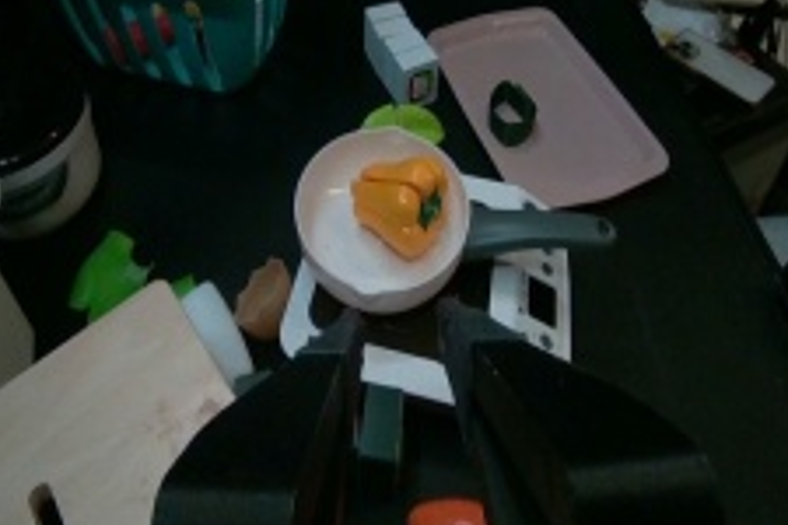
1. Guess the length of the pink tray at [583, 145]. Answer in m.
0.208 m
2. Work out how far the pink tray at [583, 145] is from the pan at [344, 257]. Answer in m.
0.248 m
